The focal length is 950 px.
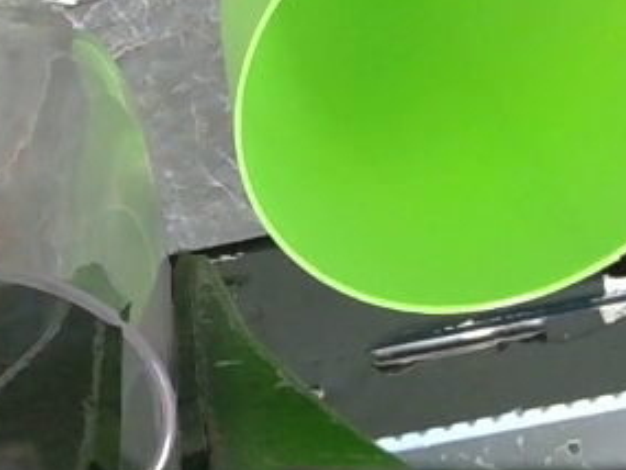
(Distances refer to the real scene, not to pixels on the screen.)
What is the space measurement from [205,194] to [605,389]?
20.7cm

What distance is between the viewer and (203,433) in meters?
0.080

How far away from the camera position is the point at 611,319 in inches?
16.55

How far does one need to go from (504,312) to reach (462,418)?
0.059 m

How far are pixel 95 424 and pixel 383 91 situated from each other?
0.460ft

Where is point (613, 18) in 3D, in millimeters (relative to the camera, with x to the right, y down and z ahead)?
(55, -40, 181)

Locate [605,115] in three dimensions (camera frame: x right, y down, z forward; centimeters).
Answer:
(5.4, -2.3, 18.5)

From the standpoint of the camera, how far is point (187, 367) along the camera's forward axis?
9.8 cm

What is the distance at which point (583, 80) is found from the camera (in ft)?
0.621

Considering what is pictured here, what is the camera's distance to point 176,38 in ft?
1.033

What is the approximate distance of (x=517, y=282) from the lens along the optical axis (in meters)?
0.181

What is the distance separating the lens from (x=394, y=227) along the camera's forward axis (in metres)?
0.187

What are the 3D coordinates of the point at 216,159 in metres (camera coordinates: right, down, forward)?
(-0.036, -0.028, 0.345)

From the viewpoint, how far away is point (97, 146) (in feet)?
0.457

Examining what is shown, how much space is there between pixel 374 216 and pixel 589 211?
39mm

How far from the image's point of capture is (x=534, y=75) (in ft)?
0.650

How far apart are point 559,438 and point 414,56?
0.292 metres
